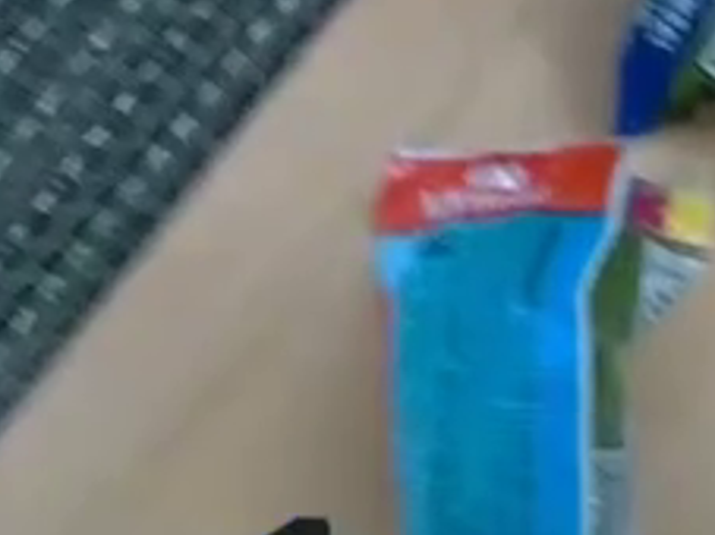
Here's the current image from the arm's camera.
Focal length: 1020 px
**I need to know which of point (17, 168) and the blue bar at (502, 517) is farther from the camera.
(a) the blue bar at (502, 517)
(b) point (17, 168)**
(b) point (17, 168)

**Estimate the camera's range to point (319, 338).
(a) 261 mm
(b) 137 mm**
(b) 137 mm

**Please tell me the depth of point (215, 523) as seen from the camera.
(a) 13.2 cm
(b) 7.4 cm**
(a) 13.2 cm

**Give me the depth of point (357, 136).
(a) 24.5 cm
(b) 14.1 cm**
(b) 14.1 cm

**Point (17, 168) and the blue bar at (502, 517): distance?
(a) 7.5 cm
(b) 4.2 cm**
(a) 7.5 cm

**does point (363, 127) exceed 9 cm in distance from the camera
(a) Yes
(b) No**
(a) Yes

